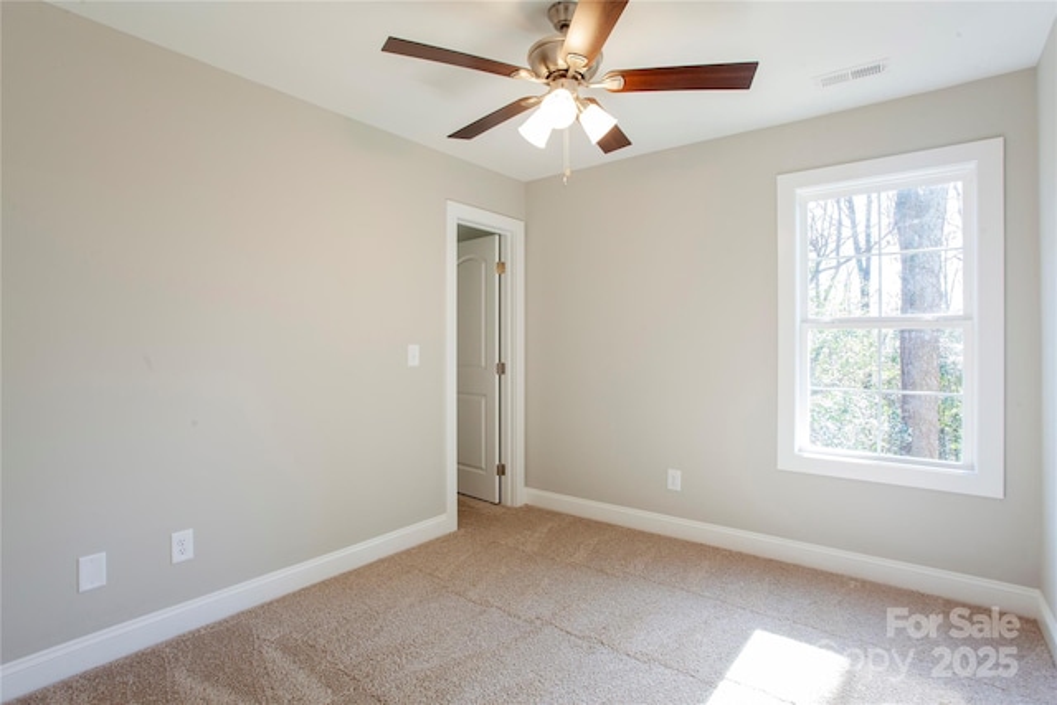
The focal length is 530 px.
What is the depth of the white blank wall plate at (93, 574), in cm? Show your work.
Opposite edges: (92, 554), (92, 589)
Actual size ≈ 13.5 cm
Apparent size = 589 - 554 = 35 px
Depth = focal length · actual size / apparent size = 530 · 13.5 / 35 = 204.4 cm
